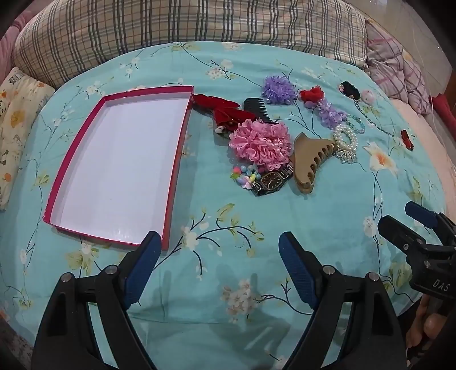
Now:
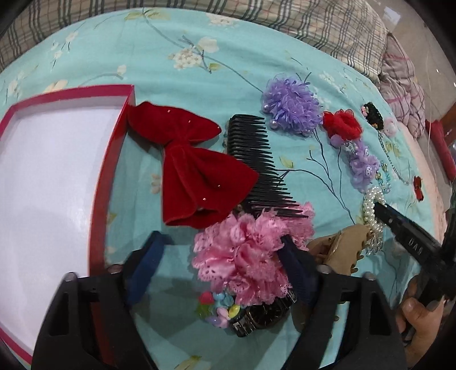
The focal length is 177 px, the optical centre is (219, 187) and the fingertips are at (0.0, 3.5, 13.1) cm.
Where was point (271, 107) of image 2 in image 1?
[265, 92]
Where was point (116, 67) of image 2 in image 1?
[176, 79]
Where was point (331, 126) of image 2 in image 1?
[305, 97]
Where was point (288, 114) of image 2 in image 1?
[274, 93]
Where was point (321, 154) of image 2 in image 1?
[298, 112]
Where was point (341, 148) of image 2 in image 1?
[314, 109]
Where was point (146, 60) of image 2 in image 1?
[193, 75]
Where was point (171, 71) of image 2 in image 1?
[208, 80]
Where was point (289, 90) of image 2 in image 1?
[274, 82]
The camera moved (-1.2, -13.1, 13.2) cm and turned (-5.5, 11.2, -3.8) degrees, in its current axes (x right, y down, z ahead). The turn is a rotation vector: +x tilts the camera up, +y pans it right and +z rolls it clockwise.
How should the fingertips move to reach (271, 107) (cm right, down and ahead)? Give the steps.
Match in image 1: (265, 92)
Lens distortion: too large to triangulate
Depth ~ 18.1 cm
Right of the camera ~ 5.9 cm
Down from the camera ~ -9.1 cm
Offset = (right, down, depth) - fingertips = (5.9, -9.1, 18.1) - (0.0, 3.5, 13.1) = (5.9, -12.6, 5.0) cm
Between the fingers? no
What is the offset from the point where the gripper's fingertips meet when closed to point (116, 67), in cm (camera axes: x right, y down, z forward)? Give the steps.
Match in image 1: (176, 79)
Lens distortion: too large to triangulate
Depth ~ 15.2 cm
Right of the camera ~ -12.8 cm
Down from the camera ~ -14.8 cm
Offset = (right, down, depth) - fingertips = (-12.8, -14.8, 15.2) - (0.0, 3.5, 13.1) = (-12.8, -18.3, 2.1) cm
Between the fingers? no
